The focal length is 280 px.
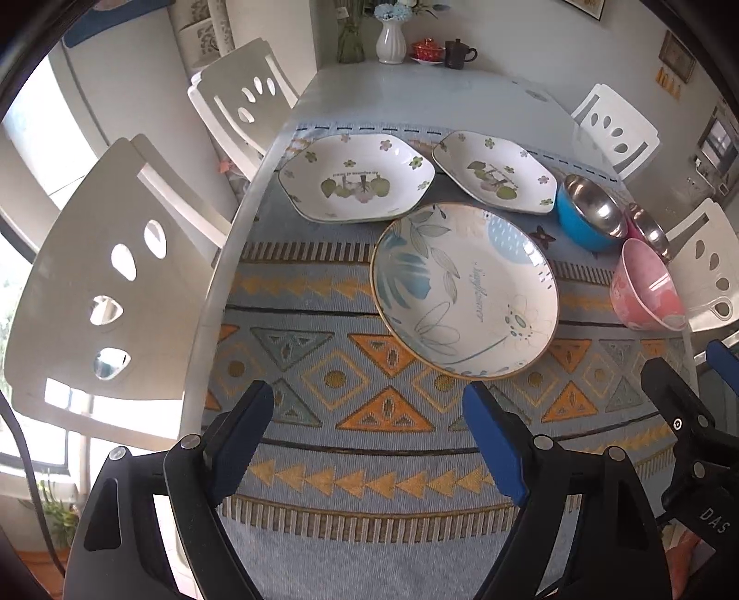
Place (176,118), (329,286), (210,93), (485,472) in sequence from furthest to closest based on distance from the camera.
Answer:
(176,118), (210,93), (329,286), (485,472)

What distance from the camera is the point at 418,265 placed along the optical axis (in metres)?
0.294

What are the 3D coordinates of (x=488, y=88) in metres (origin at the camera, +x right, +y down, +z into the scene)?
(0.351, -0.633, 0.578)

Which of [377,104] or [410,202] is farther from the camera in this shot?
[377,104]

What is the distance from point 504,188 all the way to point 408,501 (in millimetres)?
409

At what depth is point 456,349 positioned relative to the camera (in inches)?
9.97

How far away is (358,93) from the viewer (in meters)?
0.512

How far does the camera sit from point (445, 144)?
0.361 metres

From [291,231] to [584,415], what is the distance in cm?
40.2

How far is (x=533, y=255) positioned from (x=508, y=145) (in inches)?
9.31

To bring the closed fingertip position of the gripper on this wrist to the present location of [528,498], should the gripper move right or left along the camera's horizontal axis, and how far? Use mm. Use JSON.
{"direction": "right", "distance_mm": 41}

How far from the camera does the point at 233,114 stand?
0.406 metres

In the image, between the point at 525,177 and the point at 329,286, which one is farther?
the point at 525,177

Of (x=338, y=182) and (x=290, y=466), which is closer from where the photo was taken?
(x=290, y=466)

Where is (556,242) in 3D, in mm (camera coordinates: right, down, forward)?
(263, -91, 322)

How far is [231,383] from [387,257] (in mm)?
200

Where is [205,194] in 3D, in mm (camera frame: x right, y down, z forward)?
(-708, -501, 1029)

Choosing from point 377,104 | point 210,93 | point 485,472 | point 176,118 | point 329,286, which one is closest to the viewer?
point 485,472

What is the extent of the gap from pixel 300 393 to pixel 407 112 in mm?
535

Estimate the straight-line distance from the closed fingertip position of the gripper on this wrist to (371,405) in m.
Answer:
0.123

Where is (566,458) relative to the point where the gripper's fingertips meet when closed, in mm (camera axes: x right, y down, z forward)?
(58, 9, -72)

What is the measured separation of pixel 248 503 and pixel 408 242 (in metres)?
0.311

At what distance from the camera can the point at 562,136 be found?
1.561 feet

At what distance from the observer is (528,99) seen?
575mm

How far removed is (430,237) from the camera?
1.010 ft

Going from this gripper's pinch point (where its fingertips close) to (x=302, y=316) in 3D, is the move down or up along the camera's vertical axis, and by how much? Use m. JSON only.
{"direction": "up", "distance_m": 0.027}

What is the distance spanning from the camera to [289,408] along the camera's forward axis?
240mm
